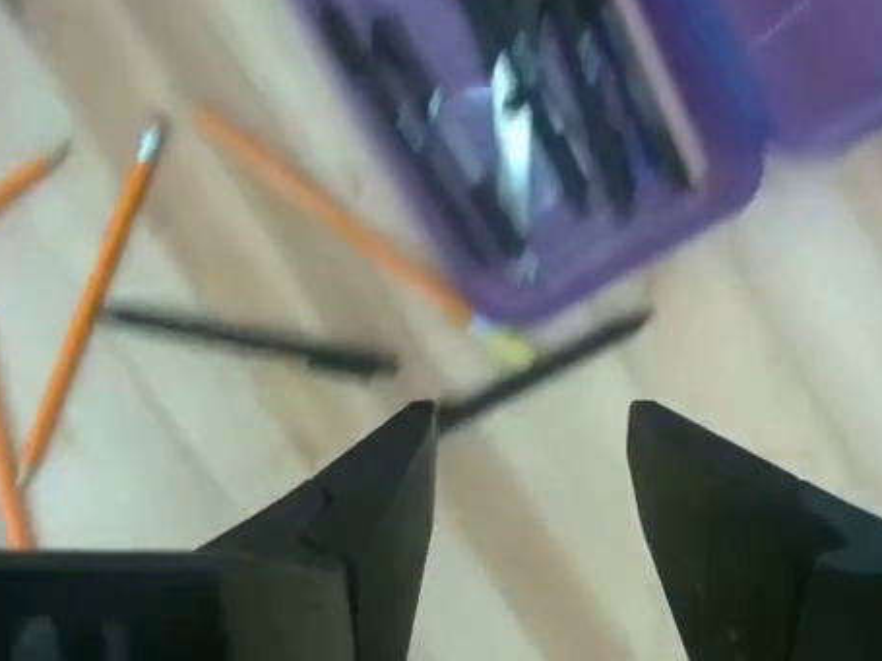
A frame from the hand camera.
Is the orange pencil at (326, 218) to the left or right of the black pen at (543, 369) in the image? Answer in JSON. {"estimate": "left"}
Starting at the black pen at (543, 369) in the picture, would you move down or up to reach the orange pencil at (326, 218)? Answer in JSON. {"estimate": "up"}
